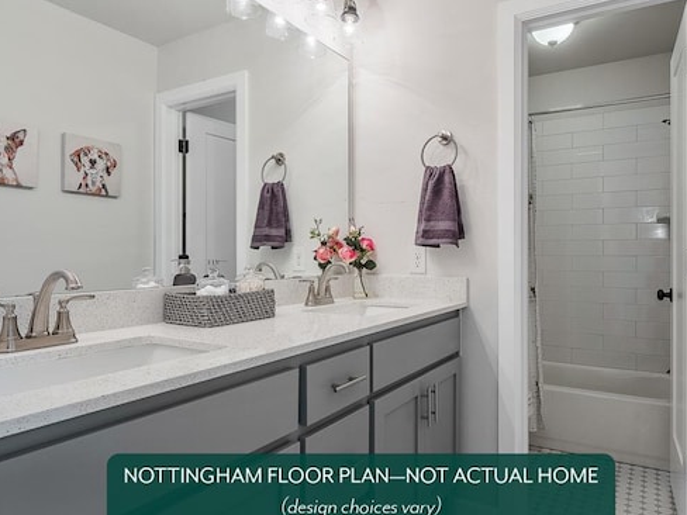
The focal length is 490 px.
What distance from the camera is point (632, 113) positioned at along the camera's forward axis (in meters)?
3.17

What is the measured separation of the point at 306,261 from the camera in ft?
7.41

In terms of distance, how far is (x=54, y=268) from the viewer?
1321 mm

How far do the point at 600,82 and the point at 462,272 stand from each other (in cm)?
213

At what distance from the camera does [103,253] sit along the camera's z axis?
144 cm

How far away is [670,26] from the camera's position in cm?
263

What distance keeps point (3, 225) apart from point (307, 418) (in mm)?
873

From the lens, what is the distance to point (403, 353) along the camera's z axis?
64.0 inches

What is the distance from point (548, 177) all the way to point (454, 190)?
72.6 inches

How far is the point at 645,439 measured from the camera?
2.41 meters

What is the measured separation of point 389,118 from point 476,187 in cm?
56

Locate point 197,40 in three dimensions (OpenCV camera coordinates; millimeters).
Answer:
(-490, -738, 1686)

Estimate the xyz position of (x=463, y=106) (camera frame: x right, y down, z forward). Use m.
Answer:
(0.52, -0.65, 2.06)

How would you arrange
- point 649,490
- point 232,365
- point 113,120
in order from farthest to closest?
point 649,490 → point 113,120 → point 232,365

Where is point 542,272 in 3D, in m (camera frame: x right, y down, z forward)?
(1.48, 0.11, 3.52)

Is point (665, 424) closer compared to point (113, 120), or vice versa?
point (113, 120)

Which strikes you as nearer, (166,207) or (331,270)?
(166,207)

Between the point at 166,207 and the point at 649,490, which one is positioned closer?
the point at 166,207

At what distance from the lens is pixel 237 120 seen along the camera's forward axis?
74.0 inches

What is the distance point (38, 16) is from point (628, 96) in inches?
130

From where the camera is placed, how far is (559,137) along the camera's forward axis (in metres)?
3.44

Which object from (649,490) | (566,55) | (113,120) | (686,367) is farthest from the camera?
(566,55)

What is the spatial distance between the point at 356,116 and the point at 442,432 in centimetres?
150
